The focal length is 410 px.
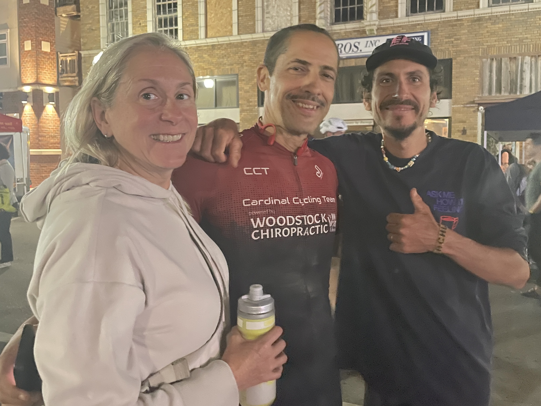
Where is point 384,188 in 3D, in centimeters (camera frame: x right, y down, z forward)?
(43, -6, 155)

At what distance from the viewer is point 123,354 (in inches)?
32.1

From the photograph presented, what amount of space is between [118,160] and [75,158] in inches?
4.0

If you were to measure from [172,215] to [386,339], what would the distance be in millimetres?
952

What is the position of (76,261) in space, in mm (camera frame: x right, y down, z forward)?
(-377, 114, 796)

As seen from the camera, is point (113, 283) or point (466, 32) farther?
point (466, 32)

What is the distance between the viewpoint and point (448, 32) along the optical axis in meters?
8.43

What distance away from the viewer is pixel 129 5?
8110mm

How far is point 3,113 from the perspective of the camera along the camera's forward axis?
3.43m

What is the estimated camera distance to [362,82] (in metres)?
1.84

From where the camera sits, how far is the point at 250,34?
8810 millimetres

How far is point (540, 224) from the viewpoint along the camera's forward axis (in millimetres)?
4591

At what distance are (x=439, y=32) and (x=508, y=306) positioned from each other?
6.29 m

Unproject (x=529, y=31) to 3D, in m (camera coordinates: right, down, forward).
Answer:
(4.97, -3.28, 7.90)

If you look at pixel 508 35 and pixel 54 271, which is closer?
pixel 54 271

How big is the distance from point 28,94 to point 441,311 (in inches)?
134

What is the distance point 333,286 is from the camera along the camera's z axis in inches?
66.9

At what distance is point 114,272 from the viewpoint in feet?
2.68

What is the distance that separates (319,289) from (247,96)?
8104mm

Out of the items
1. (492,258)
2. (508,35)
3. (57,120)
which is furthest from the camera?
(508,35)

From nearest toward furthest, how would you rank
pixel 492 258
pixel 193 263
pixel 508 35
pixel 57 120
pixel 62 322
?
pixel 62 322 < pixel 193 263 < pixel 492 258 < pixel 57 120 < pixel 508 35

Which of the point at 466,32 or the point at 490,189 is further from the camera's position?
the point at 466,32

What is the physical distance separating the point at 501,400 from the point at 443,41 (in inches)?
303
